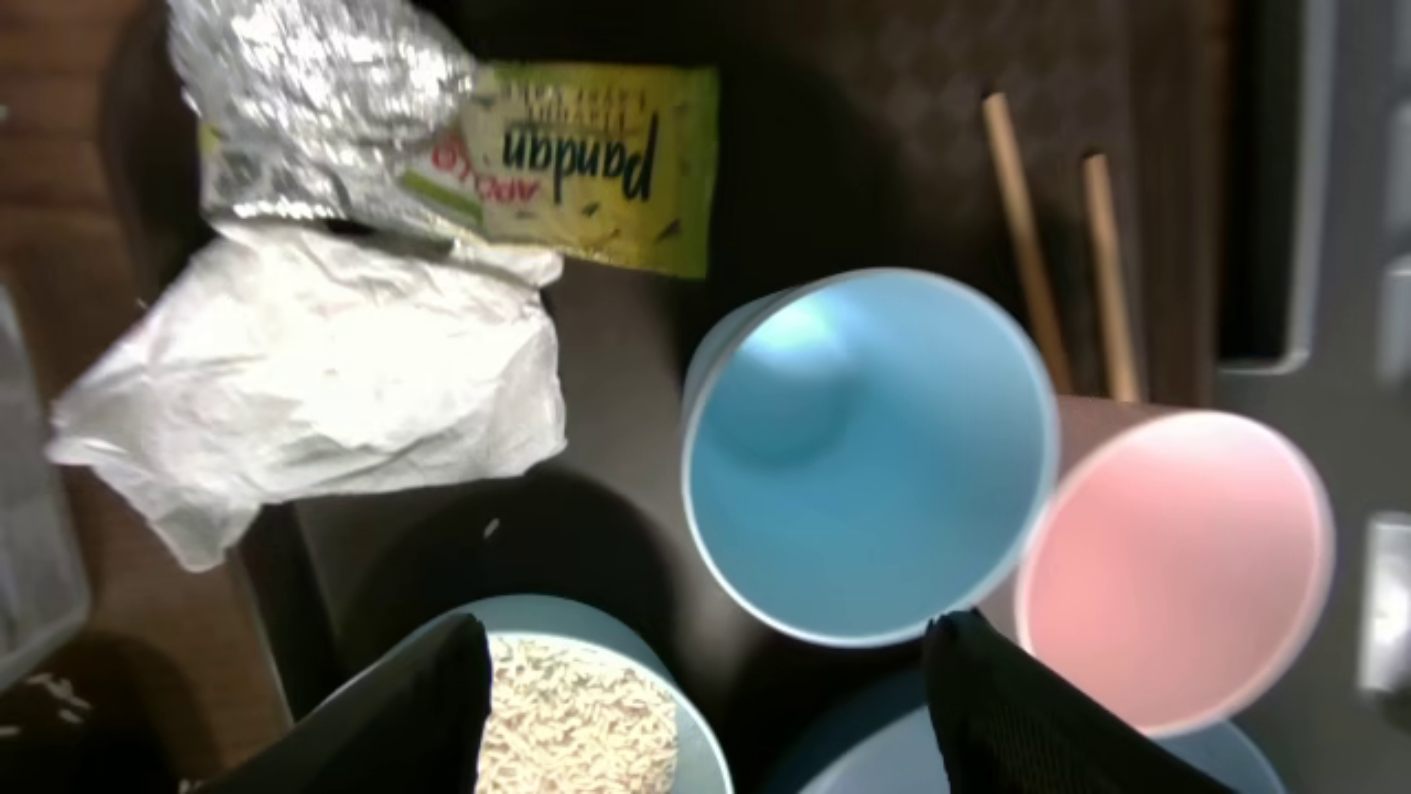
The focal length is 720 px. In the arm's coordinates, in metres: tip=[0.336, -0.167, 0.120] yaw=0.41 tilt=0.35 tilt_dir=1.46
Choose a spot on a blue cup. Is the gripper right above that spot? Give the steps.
Blue cup: pixel (869, 451)
Spot straight below the gripper: (634, 444)
Gap right in the image ≈ 0.063 m
Gap up in the image ≈ 0.002 m
Image right, in the arm's axes = (cos(yaw), sin(yaw)) = (cos(0.41), sin(0.41)) = (0.917, 0.399)
Image up, in the arm's axes = (-sin(yaw), cos(yaw)) = (-0.399, 0.917)
Move = gap right * image right + gap up * image up = 0.063 * (0.917, 0.399) + 0.002 * (-0.399, 0.917) = (0.057, 0.027) m
Goal = tip + move = (0.336, -0.167) + (0.057, 0.027) = (0.393, -0.140) m
Length of the move = sqrt(0.057^2 + 0.027^2) = 0.063 m
Lined up (within 0.02 m)? 0.063 >= 0.02, so no
